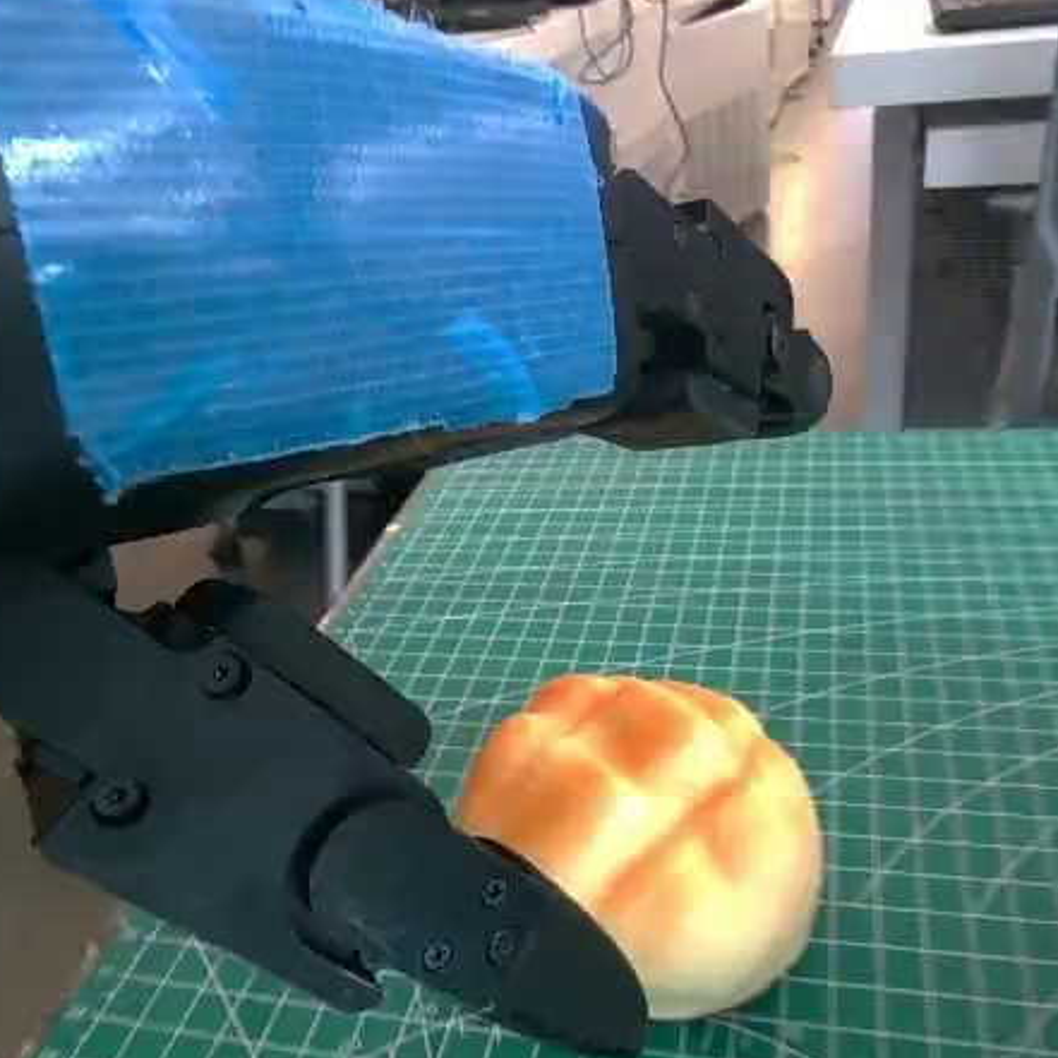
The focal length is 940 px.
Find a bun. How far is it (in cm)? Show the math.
Position in the image: (651, 840)
Edge pixels: (530, 693), (795, 958)
Apparent size = √((795 − 530)² + (958 − 693)²) = 375 px
Actual size ≈ 7.6 cm
Distance from the camera = focal length × actual size ÷ apparent size = 940 × 7.6 ÷ 375 = 19.1 cm
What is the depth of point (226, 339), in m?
0.062
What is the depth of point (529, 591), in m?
0.314
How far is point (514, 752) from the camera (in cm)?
19.3
